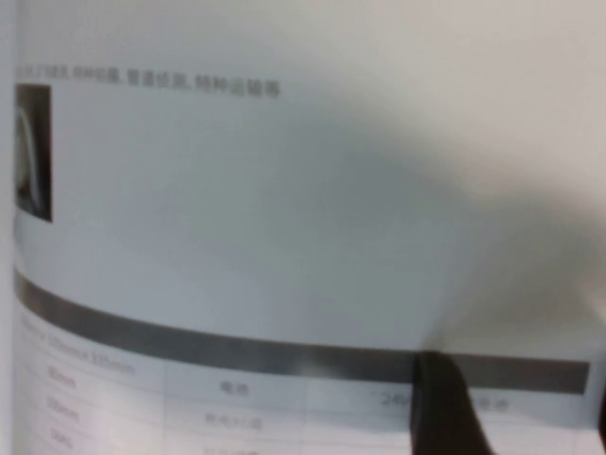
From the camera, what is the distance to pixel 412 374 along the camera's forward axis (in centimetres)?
12.1

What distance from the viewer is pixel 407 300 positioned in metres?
0.118

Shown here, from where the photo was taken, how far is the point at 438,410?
0.303 feet

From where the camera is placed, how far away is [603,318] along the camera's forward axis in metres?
0.115

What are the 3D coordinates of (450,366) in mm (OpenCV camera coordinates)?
(28, 24, 108)

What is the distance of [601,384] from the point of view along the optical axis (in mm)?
118

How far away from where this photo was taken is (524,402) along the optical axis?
0.400 feet

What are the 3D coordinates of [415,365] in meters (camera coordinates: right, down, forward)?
(0.023, 0.026, 0.119)

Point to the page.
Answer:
[236, 238]

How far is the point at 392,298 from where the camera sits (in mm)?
118

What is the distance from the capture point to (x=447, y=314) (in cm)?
11.8
